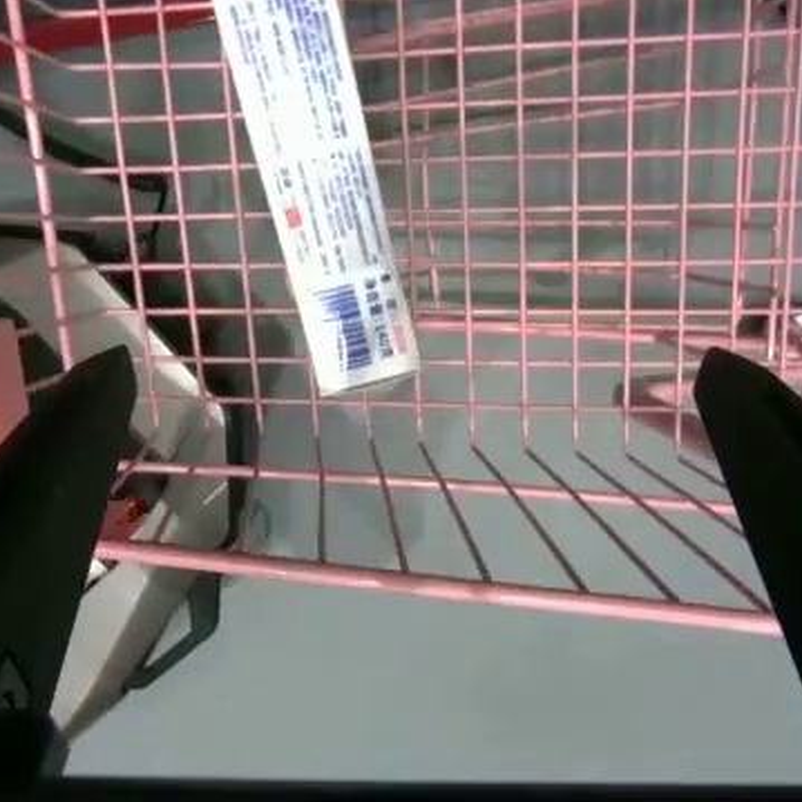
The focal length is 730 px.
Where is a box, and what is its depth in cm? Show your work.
Position in the image: (311, 188)
Endpoints: (266, 198), (375, 173)
Apparent size = √((375 − 266)² + (198 − 173)²) = 112 px
Real size ≈ 4.0 cm
Depth = focal length × real size / apparent size = 730 × 4.0 / 112 = 26.1 cm
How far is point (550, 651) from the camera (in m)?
1.021
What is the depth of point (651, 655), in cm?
100.2
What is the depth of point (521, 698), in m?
1.053
